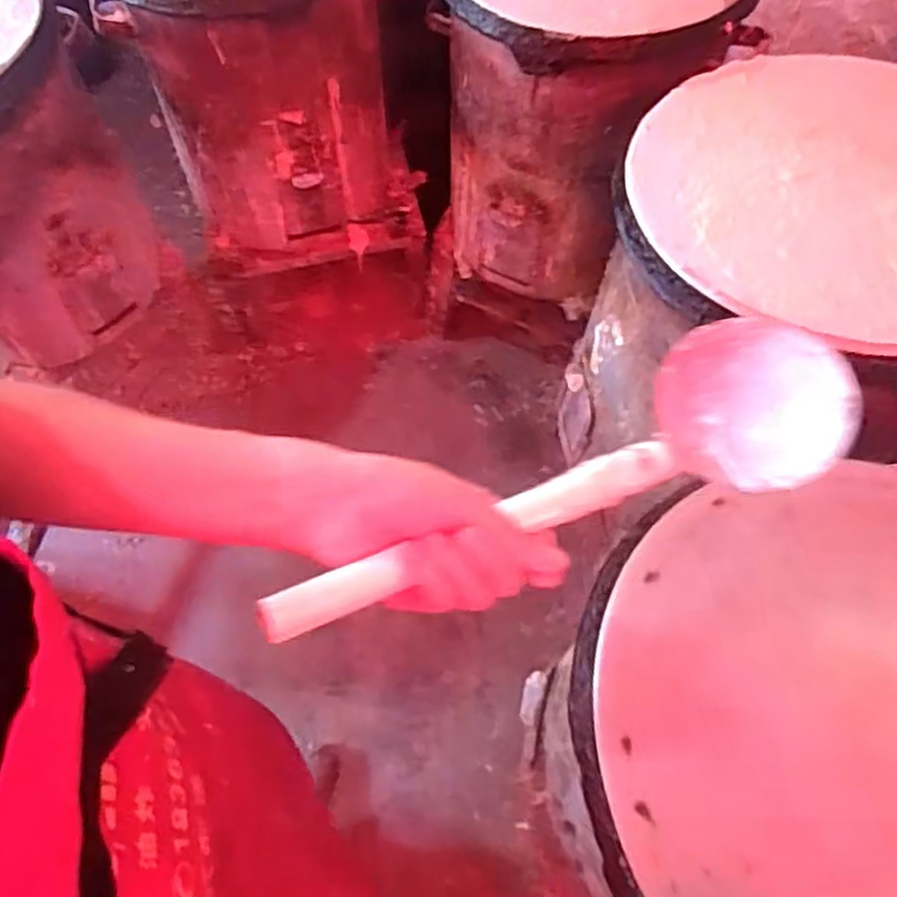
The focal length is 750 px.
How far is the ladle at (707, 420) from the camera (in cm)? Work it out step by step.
Edge pixels: (257, 604), (861, 420)
Real size: about 32.8 cm
Apparent size = sqrt((861 - 257)^2 + (604 - 420)^2) = 631 px
Distance from the camera = focal length * real size / apparent size = 750 * 32.8 / 631 = 39.0 cm
